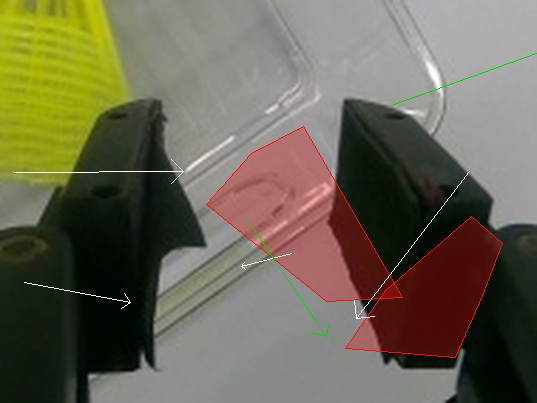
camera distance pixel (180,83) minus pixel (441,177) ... 9.7 cm
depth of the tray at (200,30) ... 18.1 cm
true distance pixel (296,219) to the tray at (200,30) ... 6.9 cm
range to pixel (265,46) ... 18.8 cm
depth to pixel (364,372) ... 22.9 cm
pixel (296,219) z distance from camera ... 20.6 cm
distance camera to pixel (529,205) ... 22.9 cm
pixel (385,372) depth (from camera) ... 23.1 cm
